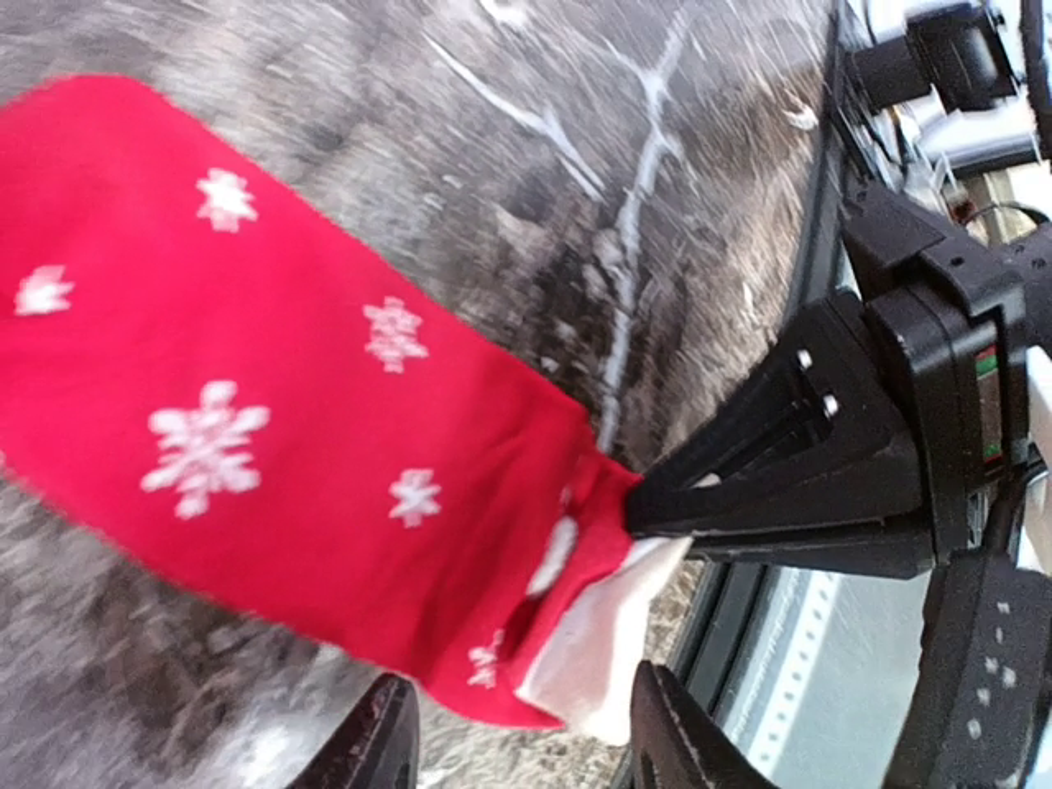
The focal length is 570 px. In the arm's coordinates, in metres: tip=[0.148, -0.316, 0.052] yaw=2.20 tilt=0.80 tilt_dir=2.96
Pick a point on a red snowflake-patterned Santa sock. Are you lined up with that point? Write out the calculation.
Red snowflake-patterned Santa sock: pixel (235, 395)
Spot straight below the gripper: (434, 642)
Error right in the image ≈ -0.042 m
Error up in the image ≈ 0.054 m
Image right, in the arm's axes = (cos(yaw), sin(yaw)) = (cos(2.20), sin(2.20)) = (-0.589, 0.808)
Image up, in the arm's axes = (-sin(yaw), cos(yaw)) = (-0.808, -0.589)
Move = error right × image right + error up × image up = -0.042 × (-0.589, 0.808) + 0.054 × (-0.808, -0.589) = (-0.019, -0.066) m
New position = tip + move = (0.148, -0.316) + (-0.019, -0.066) = (0.129, -0.382) m
Length of the move = √((-0.019)² + (-0.066)²) = 0.069 m
Lined up (within 0.02 m)? 0.069 ≥ 0.02, so no
